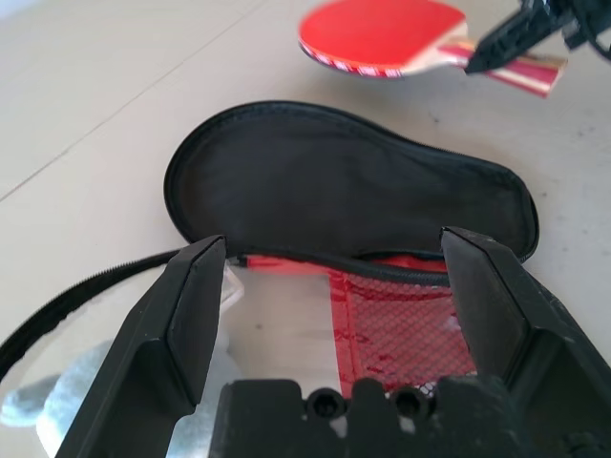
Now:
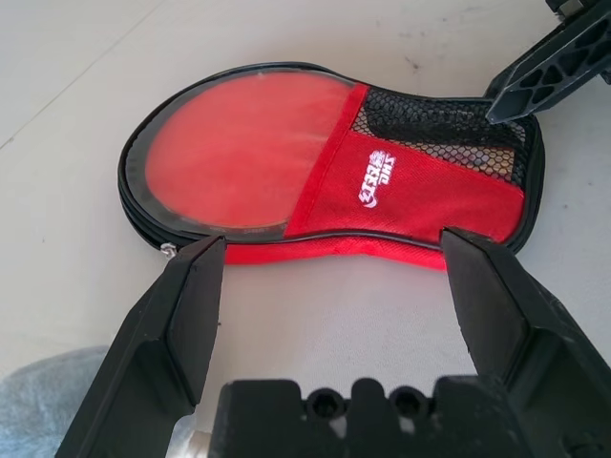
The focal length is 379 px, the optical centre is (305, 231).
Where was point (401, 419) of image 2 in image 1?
on the gripper
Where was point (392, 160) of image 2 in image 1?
moved
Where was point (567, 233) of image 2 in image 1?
[568, 277]
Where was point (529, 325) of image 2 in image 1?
on the gripper
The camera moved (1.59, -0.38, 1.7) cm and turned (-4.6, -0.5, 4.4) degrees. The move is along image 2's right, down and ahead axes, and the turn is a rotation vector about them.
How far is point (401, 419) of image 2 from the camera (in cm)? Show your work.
In image 1: it moves with the camera, so can't triangulate
Estimated depth ≈ 5.8 cm
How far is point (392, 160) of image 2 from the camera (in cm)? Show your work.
In image 1: it moved, so can't triangulate
Estimated depth ≈ 22.8 cm
